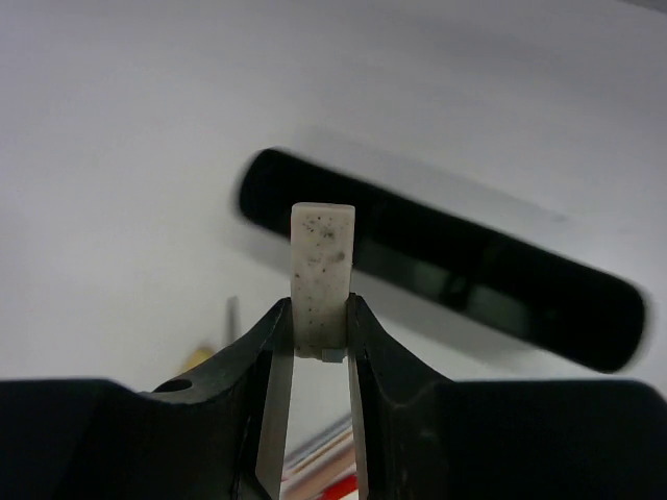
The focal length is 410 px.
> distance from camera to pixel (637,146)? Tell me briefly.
Depth: 31.6 cm.
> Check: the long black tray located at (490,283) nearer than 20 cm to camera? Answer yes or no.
No
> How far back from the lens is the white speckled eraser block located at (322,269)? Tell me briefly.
About 14.0 cm from the camera.
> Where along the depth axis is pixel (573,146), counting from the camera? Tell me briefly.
Close to 32.4 cm.
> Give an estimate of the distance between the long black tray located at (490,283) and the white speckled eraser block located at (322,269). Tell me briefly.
Approximately 13.4 cm.
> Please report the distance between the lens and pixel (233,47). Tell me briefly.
Looks like 38.9 cm.
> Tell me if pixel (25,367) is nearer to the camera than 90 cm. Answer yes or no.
Yes
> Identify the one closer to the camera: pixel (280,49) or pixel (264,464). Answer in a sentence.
Pixel (264,464) is nearer the lens.
